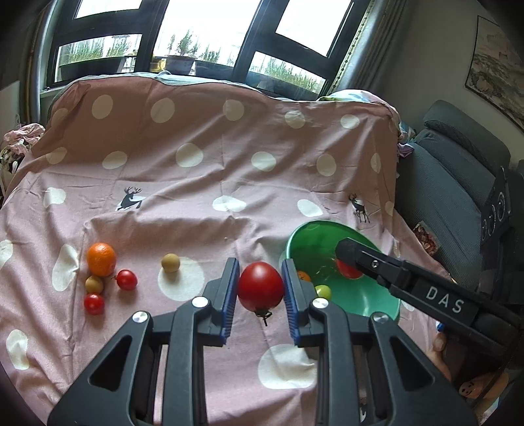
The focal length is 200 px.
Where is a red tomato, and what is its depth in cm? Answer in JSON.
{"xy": [260, 286], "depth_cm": 9.8}
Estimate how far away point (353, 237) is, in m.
0.339
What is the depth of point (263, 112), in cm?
56.1
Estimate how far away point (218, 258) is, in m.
0.299
